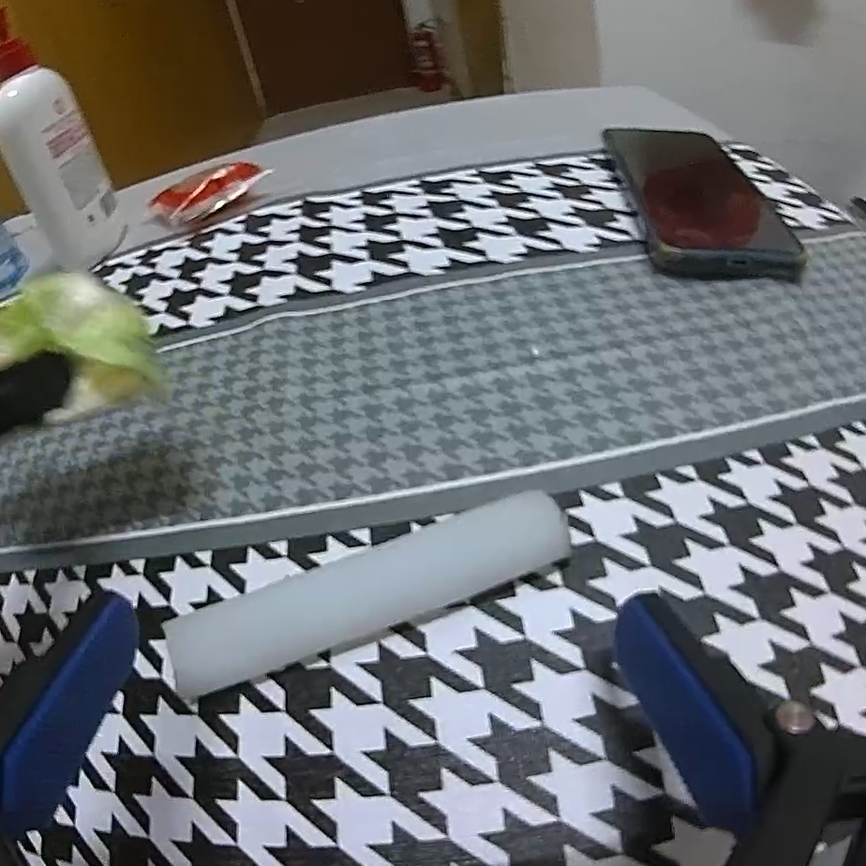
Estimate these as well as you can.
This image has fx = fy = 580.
To stop the phone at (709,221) from being pushed sideways into the white foam cylinder at (354,597), which side of the phone should a stopper go on, left or right, as the camera sees it?

left

In a mirror-image copy of this photo, is the white foam cylinder at (354,597) to the right or left of the phone?

right

Flicking between left and right images of a stereo camera here, which would appear to jump more: the white foam cylinder at (354,597) or the phone?

the white foam cylinder

